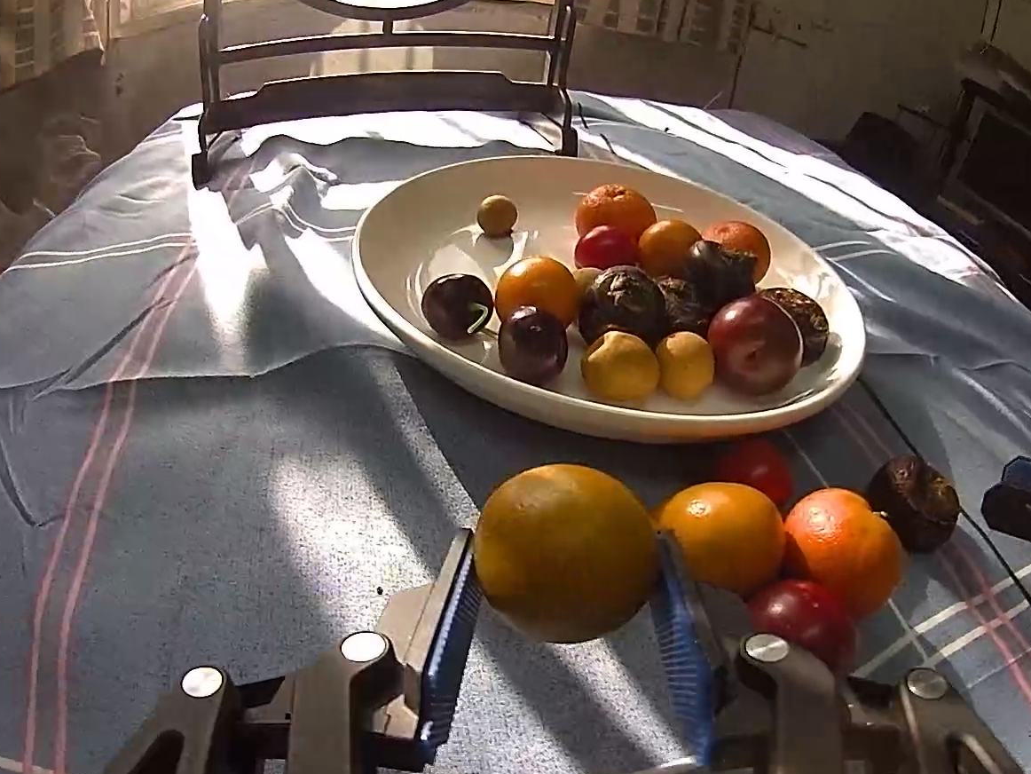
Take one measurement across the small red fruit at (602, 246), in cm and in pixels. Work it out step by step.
True span ~ 3.0 cm
Endpoints: (576, 246), (637, 246)
Apparent span = 637 - 576 = 61 px
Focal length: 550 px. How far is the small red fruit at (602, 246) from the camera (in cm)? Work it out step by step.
Depth = focal length * true span / apparent span = 550 * 3.0 / 61 = 27.0 cm
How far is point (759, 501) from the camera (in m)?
0.147
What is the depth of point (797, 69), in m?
1.152
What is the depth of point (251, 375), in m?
0.199
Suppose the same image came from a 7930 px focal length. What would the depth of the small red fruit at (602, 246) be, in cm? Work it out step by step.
Depth = focal length * true span / apparent span = 7930 * 3.0 / 61 = 390.0 cm
